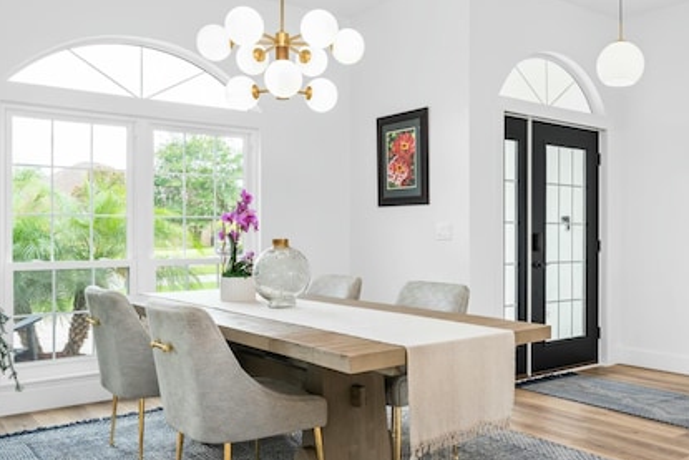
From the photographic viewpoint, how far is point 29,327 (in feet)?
14.5

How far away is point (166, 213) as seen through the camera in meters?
4.86

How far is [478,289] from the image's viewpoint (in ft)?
14.9

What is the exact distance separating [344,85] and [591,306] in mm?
2652

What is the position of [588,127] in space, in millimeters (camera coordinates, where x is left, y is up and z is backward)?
(-1917, 809, -5359)

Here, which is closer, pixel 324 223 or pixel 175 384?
pixel 175 384

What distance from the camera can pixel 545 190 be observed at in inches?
202

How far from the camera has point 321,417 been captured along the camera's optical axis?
2.62 metres

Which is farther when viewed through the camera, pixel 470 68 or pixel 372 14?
pixel 372 14

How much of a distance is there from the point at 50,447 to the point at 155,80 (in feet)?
8.07

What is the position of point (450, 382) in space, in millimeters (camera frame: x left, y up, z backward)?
(-358, -513, -2317)

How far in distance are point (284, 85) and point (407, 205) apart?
2.30m

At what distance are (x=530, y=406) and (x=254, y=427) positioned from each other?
7.50 ft

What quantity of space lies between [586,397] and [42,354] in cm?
342

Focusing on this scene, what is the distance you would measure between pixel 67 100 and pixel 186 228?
3.62 ft

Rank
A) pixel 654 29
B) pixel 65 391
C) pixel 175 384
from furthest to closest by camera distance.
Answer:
pixel 654 29
pixel 65 391
pixel 175 384

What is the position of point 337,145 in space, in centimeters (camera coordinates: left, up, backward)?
(5, 67, -557)

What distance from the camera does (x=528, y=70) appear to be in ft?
16.7

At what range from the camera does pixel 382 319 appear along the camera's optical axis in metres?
2.86

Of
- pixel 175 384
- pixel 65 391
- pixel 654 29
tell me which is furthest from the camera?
pixel 654 29

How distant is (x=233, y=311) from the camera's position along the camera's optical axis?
3.17 m

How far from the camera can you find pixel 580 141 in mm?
5359

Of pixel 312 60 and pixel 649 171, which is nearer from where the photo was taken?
pixel 312 60
